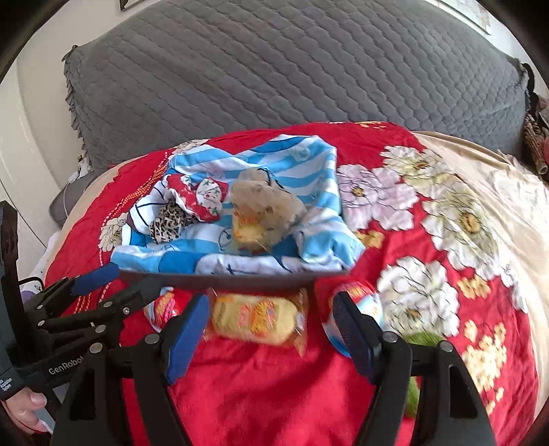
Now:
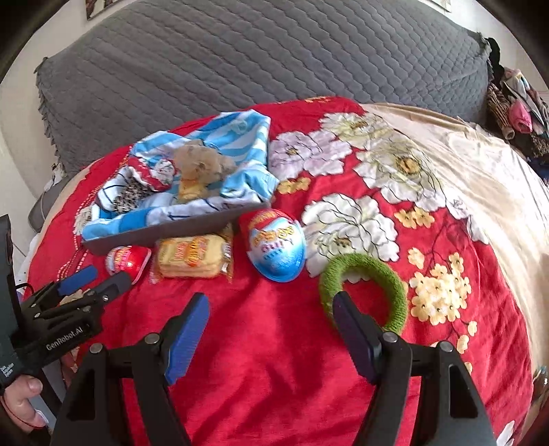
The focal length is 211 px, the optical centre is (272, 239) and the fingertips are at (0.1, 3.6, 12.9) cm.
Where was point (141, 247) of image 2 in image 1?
[186, 291]
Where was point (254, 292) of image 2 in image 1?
[328, 370]
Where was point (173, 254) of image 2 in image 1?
[235, 317]
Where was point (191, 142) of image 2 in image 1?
[253, 173]
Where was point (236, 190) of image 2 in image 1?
[319, 256]
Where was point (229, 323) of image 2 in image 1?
[300, 401]
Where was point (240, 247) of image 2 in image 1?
[314, 316]
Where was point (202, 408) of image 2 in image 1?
out of view
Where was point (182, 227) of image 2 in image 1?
[243, 283]
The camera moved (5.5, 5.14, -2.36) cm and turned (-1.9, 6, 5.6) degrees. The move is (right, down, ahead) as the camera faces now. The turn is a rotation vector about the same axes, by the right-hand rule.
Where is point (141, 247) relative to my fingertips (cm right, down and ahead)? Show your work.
Same point in image 1: (186, 291)
Lens distortion: too large to triangulate
Depth by eye ≈ 21.7 cm
Right of the camera ≈ -15.7 cm
Down from the camera ≈ 0.9 cm
Offset = (right, down, depth) − fingertips = (-15.7, 0.9, 21.7) − (0.1, 3.6, 12.9) = (-15.8, -2.7, 8.8) cm
Would closing now pinch that exact spot? no
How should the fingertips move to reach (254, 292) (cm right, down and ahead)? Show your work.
Same point in image 1: (328, 370)
Lens distortion: too large to triangulate
Depth by eye ≈ 17.8 cm
Right of the camera ≈ -1.6 cm
Down from the camera ≈ 4.6 cm
Offset = (right, down, depth) − fingertips = (-1.6, 4.6, 17.8) − (0.1, 3.6, 12.9) = (-1.7, 1.0, 4.9) cm
Would closing now pinch that exact spot? no
